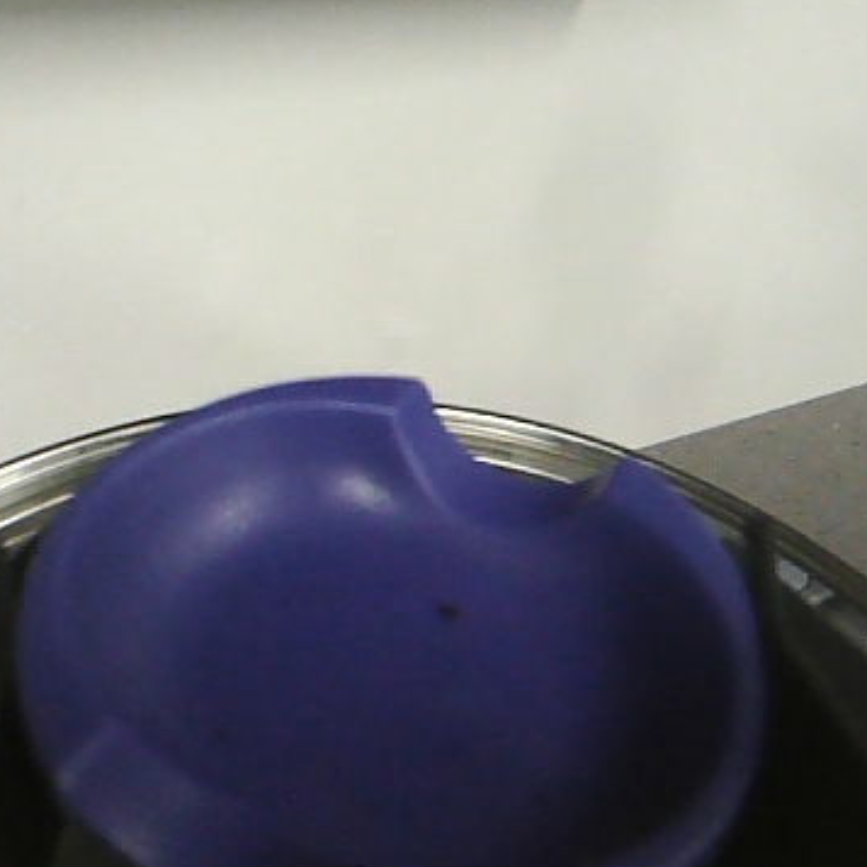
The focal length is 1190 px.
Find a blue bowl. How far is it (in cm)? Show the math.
Pixel: (336, 659)
Endpoints: (18, 641), (756, 641)
Apparent size = 756 - 18 = 738 px
True size ≈ 5.6 cm
Depth = focal length × true size / apparent size = 1190 × 5.6 / 738 = 9.0 cm
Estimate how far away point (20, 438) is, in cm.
46.4
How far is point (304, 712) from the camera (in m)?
0.10
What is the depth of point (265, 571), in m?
0.11
